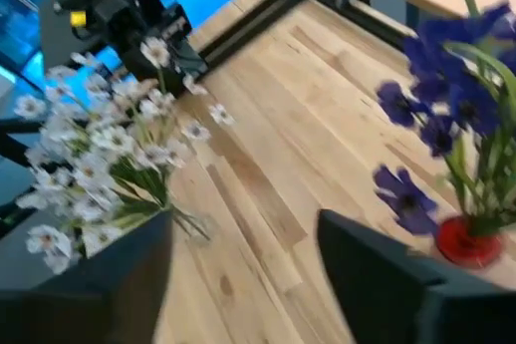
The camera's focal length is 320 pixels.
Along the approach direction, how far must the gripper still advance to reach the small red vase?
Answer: Roughly 174 mm ahead of the tips.
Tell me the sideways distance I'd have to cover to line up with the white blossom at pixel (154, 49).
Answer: Roughly 107 mm to the left for the white blossom at pixel (154, 49).
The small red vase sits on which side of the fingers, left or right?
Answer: From what I can see, right.
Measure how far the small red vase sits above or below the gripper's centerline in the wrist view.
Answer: Estimate: 134 mm down.
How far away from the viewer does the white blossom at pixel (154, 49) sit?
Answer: Close to 477 mm.
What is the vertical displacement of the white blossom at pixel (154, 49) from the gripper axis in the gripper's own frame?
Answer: Around 53 mm up, I think.
